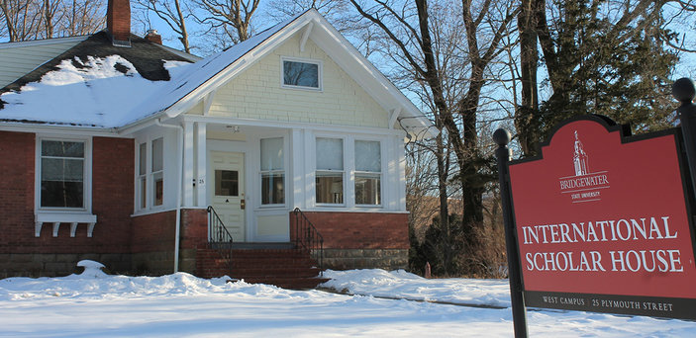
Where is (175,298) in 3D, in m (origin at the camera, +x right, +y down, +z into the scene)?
(-2.42, 1.83, 10.19)

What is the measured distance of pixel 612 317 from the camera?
860 centimetres

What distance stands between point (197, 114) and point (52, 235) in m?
4.21

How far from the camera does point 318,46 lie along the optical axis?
663 inches

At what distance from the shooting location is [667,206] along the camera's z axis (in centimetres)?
429

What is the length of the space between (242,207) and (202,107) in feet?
9.10

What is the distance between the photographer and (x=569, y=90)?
17.5 meters

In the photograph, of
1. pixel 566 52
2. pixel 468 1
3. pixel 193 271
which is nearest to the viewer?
pixel 193 271

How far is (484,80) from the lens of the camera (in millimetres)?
20531

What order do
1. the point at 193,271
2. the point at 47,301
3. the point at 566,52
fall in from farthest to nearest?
the point at 566,52 → the point at 193,271 → the point at 47,301

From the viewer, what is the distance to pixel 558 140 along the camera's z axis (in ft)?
16.3

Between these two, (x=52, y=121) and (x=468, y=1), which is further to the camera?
(x=468, y=1)

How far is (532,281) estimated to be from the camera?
5180 millimetres

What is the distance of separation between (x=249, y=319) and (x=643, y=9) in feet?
48.8

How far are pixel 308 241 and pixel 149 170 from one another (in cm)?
393

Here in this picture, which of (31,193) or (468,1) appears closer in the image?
(31,193)

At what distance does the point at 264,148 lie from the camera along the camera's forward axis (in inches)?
658

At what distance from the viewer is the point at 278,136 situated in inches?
647

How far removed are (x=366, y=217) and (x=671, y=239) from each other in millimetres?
12664

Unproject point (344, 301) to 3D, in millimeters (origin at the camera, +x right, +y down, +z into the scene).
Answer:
(-55, 1838, 10023)

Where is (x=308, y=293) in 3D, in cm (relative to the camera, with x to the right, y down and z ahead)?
(-62, 195, 1139)

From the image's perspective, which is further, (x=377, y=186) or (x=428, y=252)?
(x=428, y=252)

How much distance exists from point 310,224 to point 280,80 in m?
3.32
